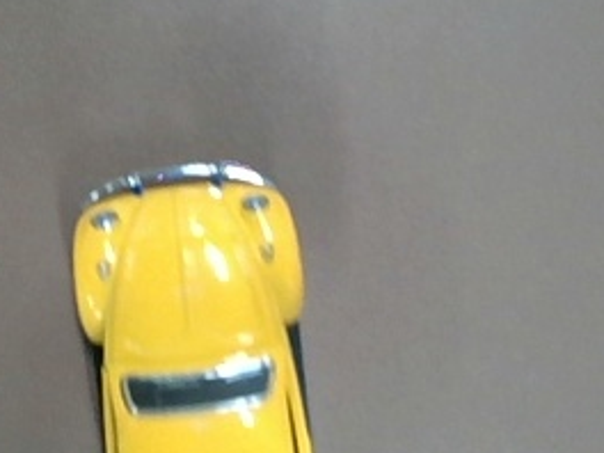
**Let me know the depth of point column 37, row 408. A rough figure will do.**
19 centimetres

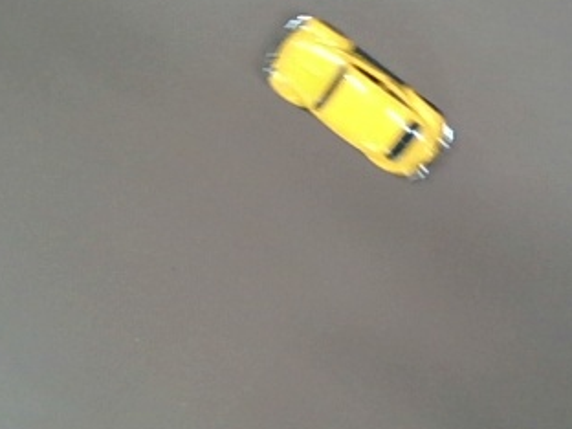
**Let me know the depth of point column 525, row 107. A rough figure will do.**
40 centimetres

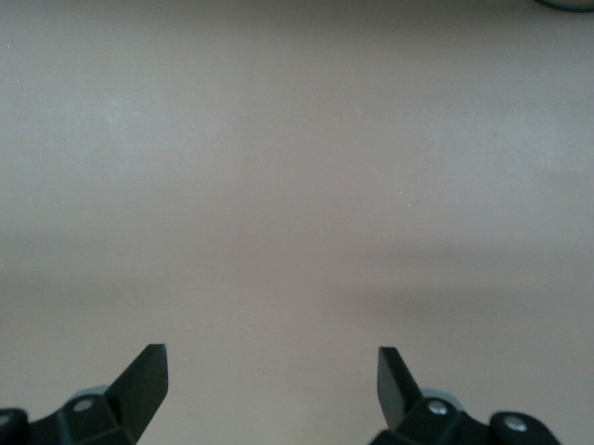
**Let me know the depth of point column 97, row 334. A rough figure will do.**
57 centimetres

